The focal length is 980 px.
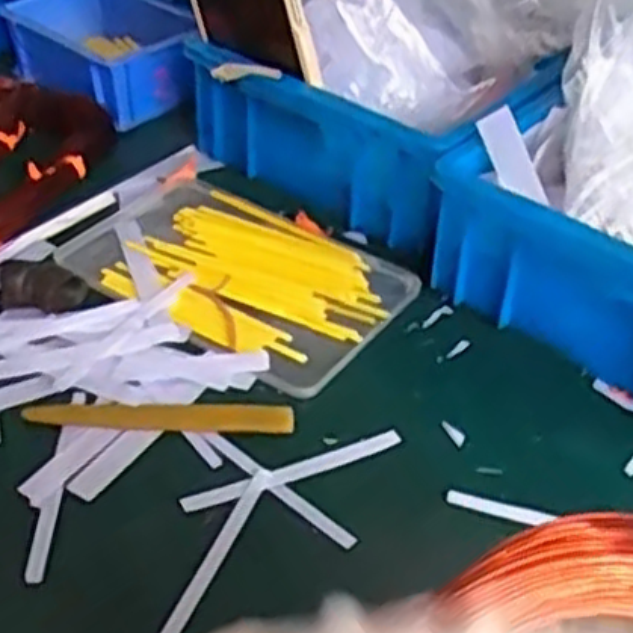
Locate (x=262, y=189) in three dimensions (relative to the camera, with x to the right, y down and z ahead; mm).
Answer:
(-36, -83, 642)

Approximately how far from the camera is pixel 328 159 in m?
0.597

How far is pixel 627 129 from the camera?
0.510 m

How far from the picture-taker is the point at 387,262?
589mm

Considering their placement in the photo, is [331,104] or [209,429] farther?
[331,104]

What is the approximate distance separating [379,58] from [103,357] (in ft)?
0.850

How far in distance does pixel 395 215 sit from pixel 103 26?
35.1cm

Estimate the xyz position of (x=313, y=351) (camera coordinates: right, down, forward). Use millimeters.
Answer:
(-2, 18, 521)

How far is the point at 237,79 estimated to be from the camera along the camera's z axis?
59.4cm

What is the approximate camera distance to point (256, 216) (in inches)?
24.15

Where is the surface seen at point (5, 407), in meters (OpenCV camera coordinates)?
(-0.154, 0.045, 0.481)

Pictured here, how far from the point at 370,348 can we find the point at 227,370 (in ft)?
0.263

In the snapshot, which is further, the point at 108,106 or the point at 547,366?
the point at 108,106

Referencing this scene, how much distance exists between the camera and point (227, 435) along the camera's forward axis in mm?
472

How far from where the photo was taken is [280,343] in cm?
52.0

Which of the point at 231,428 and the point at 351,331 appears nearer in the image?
the point at 231,428

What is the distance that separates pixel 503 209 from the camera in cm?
50.4

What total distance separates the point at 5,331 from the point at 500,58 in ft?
1.196

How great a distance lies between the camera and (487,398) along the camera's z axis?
50.1cm

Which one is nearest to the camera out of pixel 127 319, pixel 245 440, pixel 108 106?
pixel 245 440

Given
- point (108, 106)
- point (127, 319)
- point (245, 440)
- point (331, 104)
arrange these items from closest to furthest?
point (245, 440)
point (127, 319)
point (331, 104)
point (108, 106)

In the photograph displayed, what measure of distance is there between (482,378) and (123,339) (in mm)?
188

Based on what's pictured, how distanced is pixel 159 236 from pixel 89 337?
0.336 ft
